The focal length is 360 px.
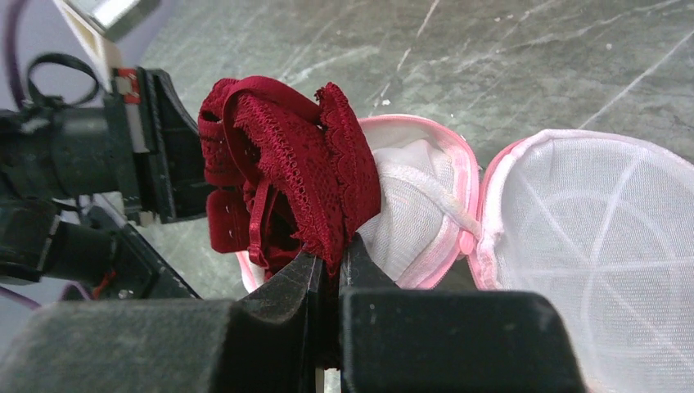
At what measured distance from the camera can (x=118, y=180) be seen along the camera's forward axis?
21.0 centimetres

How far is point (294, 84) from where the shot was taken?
16.00 inches

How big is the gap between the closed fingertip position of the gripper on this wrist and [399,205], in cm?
3.0

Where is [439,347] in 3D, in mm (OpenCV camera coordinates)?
(7, 13, 30)

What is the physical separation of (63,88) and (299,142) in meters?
0.643

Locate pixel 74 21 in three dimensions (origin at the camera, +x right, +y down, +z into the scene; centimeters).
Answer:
(-15.5, -9.6, 19.4)

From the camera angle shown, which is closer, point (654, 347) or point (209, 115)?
point (209, 115)

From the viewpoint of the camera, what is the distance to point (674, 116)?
0.228 metres

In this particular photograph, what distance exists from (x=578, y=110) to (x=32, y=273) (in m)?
0.509

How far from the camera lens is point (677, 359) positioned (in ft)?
0.598

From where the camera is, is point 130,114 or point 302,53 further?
point 302,53

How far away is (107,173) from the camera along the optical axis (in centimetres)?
21.7

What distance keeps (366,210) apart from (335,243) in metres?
0.030

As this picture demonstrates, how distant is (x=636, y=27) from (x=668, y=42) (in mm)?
25

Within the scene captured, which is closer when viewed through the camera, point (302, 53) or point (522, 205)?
point (522, 205)

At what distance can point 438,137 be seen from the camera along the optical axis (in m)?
0.197

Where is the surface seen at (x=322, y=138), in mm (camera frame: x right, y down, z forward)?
(-12, -22, 141)

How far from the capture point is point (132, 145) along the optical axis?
0.692 feet

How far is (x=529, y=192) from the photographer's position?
0.215 m

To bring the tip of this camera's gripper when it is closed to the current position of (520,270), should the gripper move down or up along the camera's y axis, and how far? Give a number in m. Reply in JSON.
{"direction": "down", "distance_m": 0.025}

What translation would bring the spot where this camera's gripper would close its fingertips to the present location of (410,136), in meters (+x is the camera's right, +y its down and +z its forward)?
(0.038, -0.052, 0.054)

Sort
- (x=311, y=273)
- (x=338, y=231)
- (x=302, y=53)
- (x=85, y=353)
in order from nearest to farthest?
1. (x=85, y=353)
2. (x=311, y=273)
3. (x=338, y=231)
4. (x=302, y=53)

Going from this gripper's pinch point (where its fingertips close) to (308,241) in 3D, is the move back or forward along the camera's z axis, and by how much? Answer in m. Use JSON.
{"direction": "back", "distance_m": 0.034}

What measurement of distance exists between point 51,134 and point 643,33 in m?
0.399

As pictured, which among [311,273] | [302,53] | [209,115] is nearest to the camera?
[311,273]

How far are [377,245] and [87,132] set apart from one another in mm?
191

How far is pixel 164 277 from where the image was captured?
38.8 cm
